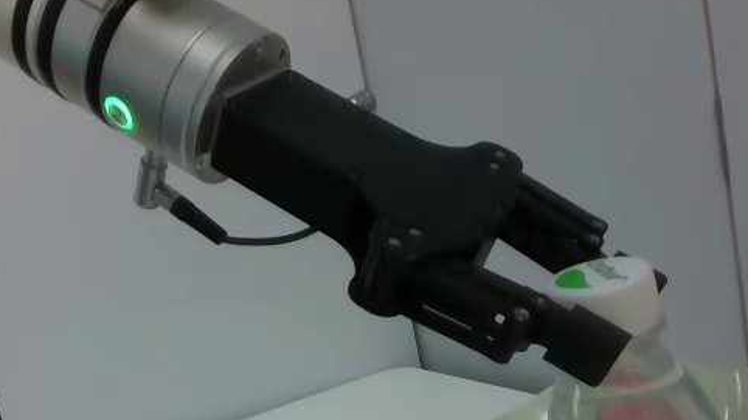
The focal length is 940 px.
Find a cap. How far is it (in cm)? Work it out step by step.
Location: (613, 287)
Endpoints: (568, 268), (660, 306)
Size in pixels = √((660 − 568)² + (306 − 268)²) = 100 px
Physical size ≈ 3.1 cm
Distance = focal length × physical size ÷ size in pixels = 940 × 3.1 ÷ 100 = 29.1 cm
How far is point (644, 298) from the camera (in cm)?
29.7
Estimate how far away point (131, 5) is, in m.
0.322
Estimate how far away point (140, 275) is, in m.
0.838
